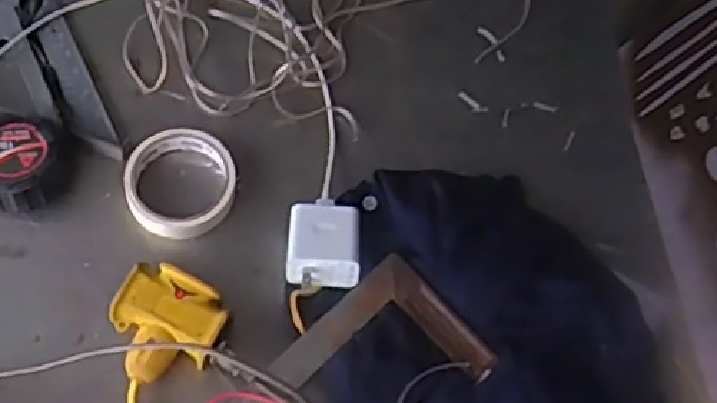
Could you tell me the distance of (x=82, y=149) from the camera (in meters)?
0.684

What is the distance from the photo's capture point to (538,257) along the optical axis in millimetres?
650

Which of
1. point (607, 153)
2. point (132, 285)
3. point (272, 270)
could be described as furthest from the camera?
point (607, 153)

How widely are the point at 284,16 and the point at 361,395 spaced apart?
365 millimetres

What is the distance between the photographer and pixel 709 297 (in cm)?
153.7

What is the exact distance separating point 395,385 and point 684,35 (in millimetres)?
1571

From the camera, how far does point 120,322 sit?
60.8 cm

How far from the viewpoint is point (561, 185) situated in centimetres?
74.9

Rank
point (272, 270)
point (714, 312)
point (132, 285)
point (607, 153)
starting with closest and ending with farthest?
point (132, 285), point (272, 270), point (607, 153), point (714, 312)

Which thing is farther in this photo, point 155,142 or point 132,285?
point 155,142

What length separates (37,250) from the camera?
2.161 ft

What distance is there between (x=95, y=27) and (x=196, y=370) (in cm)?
34.5

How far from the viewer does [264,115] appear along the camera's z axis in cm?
73.4

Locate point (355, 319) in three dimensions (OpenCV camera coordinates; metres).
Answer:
(-0.003, 0.088, 0.621)

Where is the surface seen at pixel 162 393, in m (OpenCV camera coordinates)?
(-0.145, 0.142, 0.600)

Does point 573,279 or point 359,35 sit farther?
point 359,35

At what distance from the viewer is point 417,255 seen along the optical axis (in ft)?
2.102

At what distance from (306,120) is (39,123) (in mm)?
234

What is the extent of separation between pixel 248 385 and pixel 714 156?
1292mm

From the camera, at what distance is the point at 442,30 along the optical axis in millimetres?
811

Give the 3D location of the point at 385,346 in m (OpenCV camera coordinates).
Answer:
(0.019, 0.107, 0.615)

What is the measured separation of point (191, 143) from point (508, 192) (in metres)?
0.266

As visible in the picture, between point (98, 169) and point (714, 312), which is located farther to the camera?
point (714, 312)
